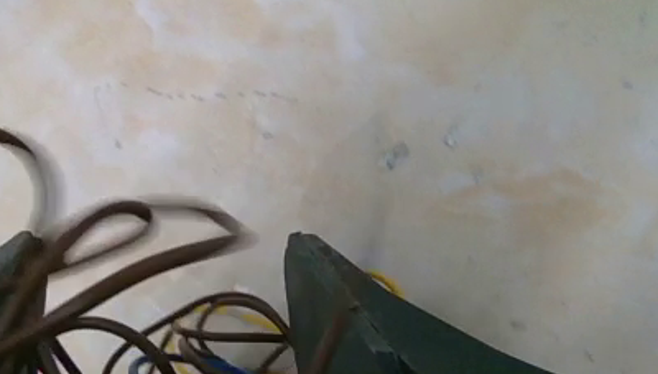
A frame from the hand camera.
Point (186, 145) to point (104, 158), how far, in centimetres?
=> 2.8 centimetres
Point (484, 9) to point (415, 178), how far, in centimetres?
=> 4.8 centimetres
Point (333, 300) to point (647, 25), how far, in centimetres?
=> 11.5 centimetres
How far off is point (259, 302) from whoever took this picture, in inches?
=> 7.4 inches
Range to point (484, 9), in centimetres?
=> 19.2 centimetres
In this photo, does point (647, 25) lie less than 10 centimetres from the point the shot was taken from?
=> no
